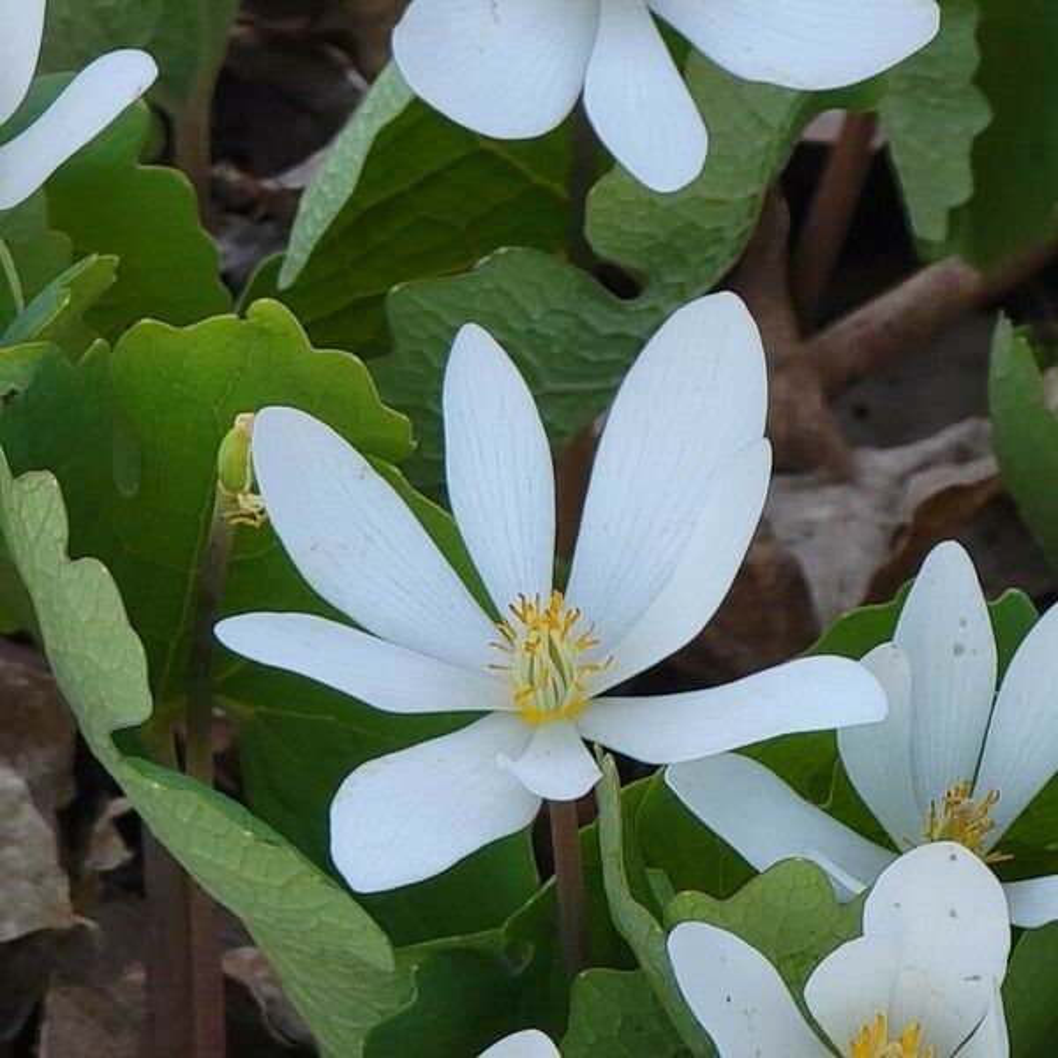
estimated depth of the slender stalk at <205, 651> = 22.3 centimeters
depth of the white flower at <540, 633> = 20.9 centimeters
point-to-point distance the slender stalk at <205, 651>–the white flower at <540, 633> = 2.8 centimeters
proximity winner the white petal at <665, 459> vs pixel <335, 34> = the white petal at <665, 459>
the green leaf at <573, 302> depth (from camera) = 26.3 centimeters
est. distance the white petal at <665, 459> to pixel <335, 34> = 15.9 centimeters
